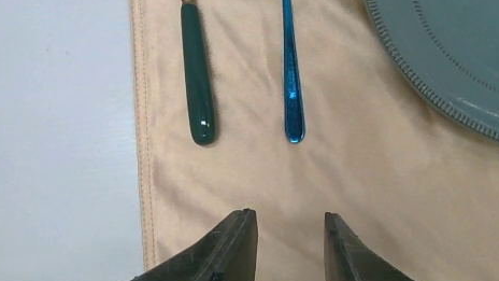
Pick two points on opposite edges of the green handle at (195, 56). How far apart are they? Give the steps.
Physical size ≈ 8.1 cm
Edge pixels: (190, 3), (204, 144)
Apparent size = √((204 - 190)² + (144 - 3)²) = 142 px
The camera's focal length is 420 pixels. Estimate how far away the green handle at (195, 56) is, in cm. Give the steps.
Distance from the camera = focal length · physical size / apparent size = 420 · 8.1 / 142 = 24.0 cm
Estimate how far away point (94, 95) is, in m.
0.246
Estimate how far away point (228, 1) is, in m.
0.245
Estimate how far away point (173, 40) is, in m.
0.244
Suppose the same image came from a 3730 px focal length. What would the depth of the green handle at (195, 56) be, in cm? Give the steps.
Distance from the camera = focal length · physical size / apparent size = 3730 · 8.1 / 142 = 212.8 cm
